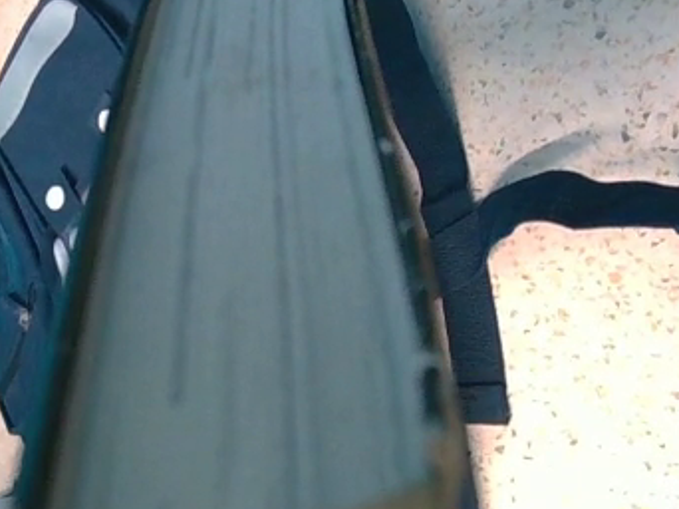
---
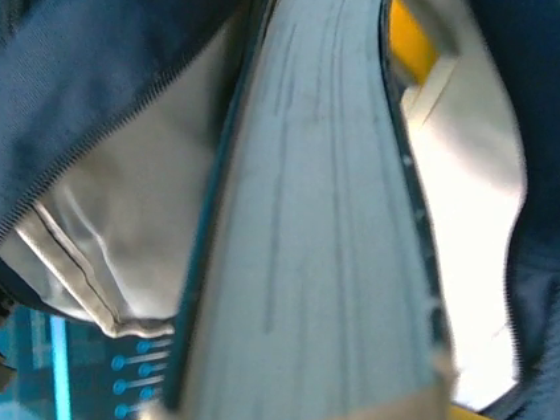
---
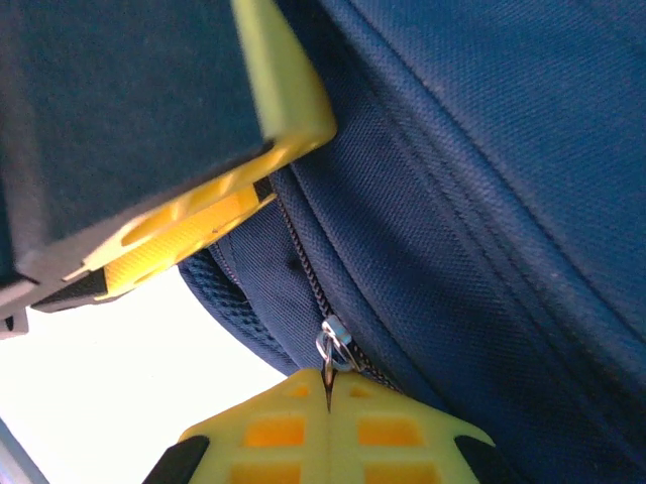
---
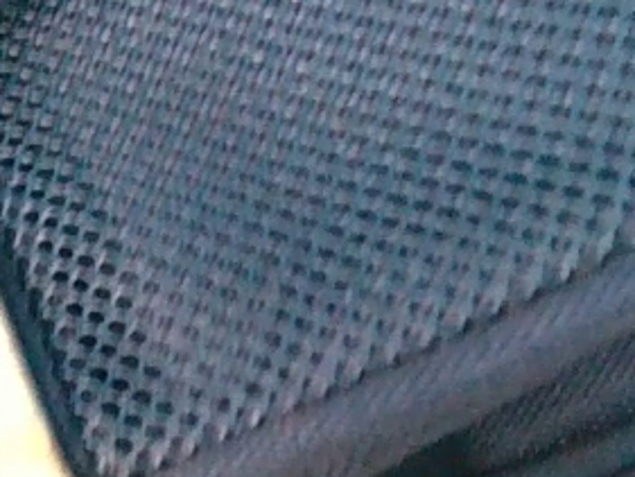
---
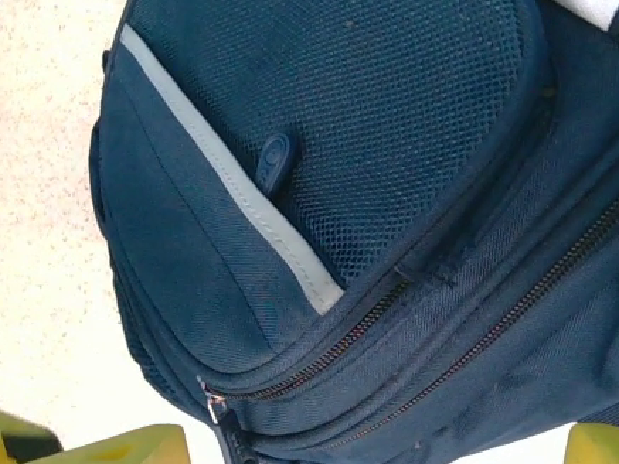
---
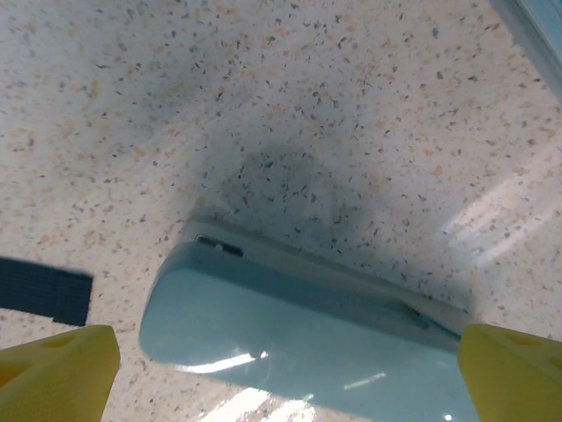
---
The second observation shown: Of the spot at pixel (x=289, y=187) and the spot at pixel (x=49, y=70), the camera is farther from the spot at pixel (x=49, y=70).
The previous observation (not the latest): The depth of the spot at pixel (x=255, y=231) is 7.3 inches.
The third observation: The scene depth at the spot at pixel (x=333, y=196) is 3.4 inches.
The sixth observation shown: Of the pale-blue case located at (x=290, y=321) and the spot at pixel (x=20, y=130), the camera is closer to the pale-blue case located at (x=290, y=321).
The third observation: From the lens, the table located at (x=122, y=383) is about 9.1 inches away.
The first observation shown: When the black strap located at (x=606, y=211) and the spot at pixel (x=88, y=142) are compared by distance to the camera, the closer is the black strap located at (x=606, y=211).
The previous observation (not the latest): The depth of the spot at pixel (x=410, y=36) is 6.4 inches.
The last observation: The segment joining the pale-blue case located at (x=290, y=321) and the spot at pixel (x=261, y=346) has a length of 0.5 inches.
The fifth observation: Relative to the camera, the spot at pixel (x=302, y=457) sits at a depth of 7.8 inches.
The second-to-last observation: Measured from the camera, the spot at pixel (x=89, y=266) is 18.3 inches away.
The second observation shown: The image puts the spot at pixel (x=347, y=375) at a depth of 1.9 inches.
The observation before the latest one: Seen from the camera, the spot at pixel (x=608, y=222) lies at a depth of 5.5 inches.
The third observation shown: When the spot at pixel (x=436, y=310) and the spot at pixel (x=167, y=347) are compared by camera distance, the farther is the spot at pixel (x=167, y=347).
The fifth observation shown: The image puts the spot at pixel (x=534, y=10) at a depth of 5.4 inches.
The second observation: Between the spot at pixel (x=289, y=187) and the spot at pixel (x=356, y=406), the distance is 1.0 inches.
